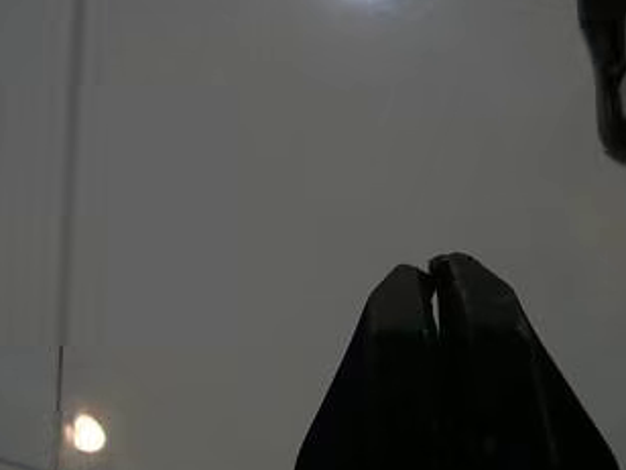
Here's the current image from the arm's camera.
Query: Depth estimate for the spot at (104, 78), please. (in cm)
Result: 69.7 cm
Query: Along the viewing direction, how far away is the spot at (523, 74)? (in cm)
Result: 60.7 cm
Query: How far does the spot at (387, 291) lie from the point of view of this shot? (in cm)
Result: 8.9 cm
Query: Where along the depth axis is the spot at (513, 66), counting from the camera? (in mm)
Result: 607 mm
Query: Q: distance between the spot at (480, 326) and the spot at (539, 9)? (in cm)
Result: 55.4 cm
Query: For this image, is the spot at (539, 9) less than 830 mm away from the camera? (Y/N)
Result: Y
